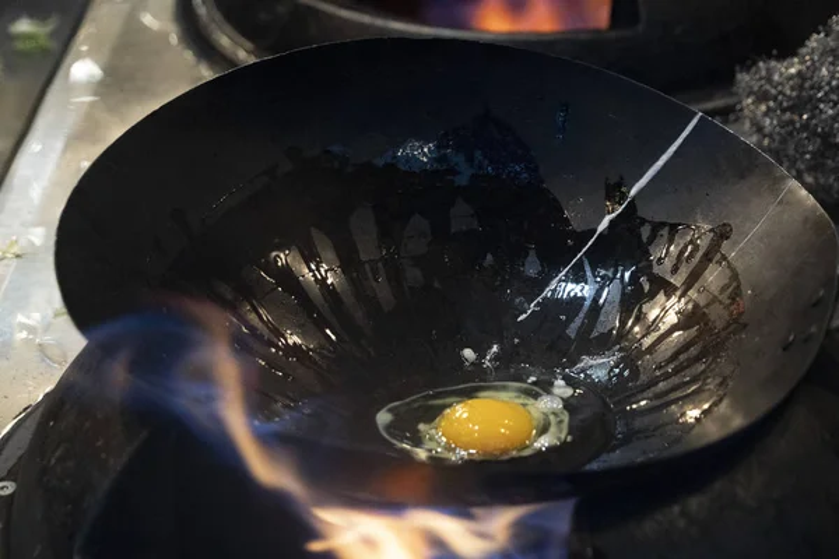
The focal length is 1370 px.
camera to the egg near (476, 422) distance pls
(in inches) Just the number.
22.8
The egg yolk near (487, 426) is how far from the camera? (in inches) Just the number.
22.8
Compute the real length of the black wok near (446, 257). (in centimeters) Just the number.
36.6
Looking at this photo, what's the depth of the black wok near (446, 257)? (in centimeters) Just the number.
67.7
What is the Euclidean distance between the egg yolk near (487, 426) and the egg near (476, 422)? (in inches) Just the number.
0.2
